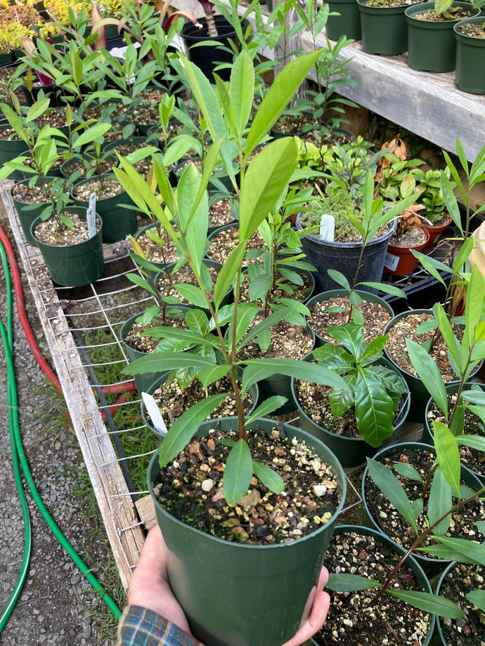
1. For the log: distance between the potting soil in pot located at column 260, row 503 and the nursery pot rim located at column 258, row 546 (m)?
0.081 m
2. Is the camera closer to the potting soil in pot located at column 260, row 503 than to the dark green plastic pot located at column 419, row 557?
Yes
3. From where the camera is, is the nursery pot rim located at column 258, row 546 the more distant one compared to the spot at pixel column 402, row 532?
No
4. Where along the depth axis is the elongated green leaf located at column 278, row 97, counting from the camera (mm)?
590 mm
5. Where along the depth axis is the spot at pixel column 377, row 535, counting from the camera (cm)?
98.8 cm
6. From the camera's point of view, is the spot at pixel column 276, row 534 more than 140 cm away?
No
